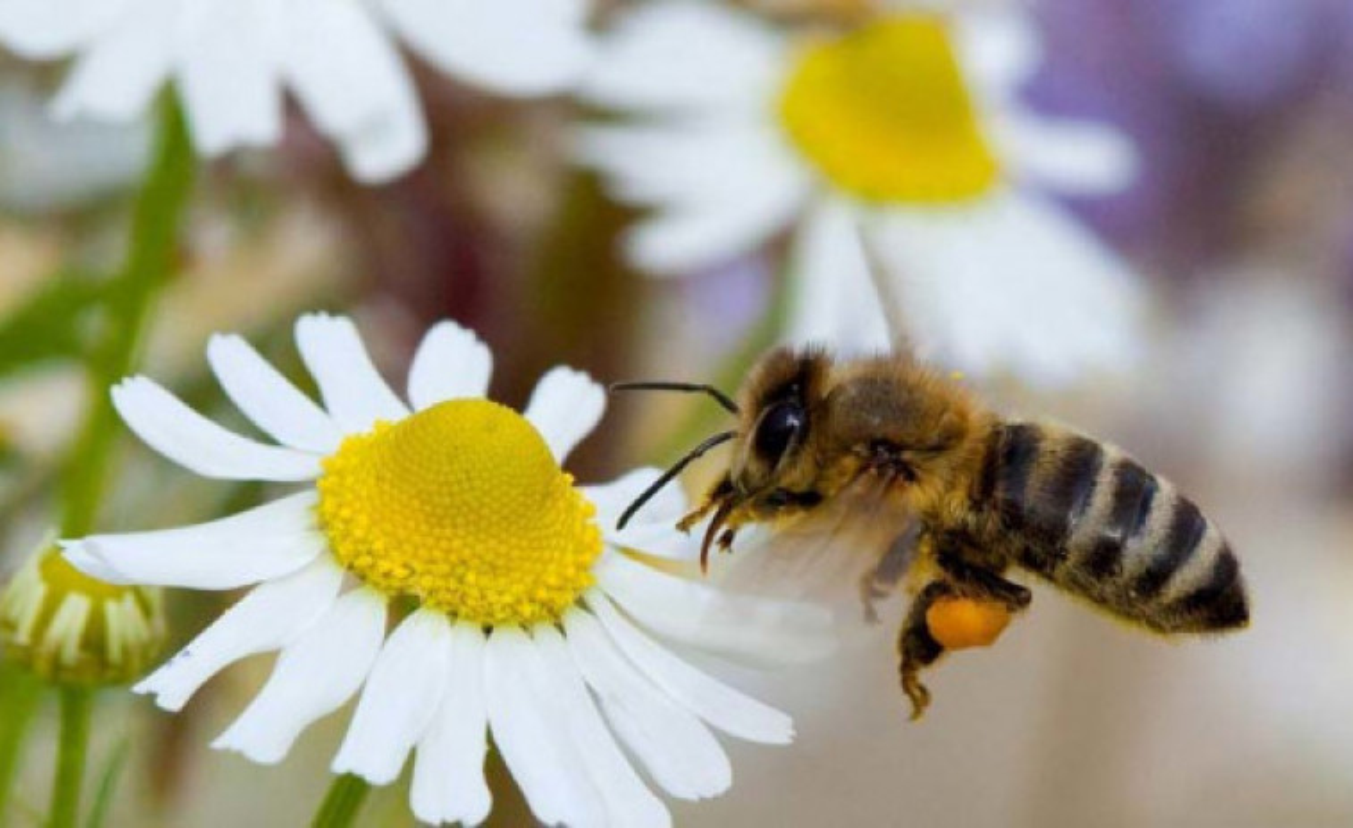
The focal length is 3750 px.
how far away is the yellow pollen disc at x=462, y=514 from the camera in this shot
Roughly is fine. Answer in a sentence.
Judging by eye, the yellow pollen disc at x=462, y=514 is 4 inches from the camera.

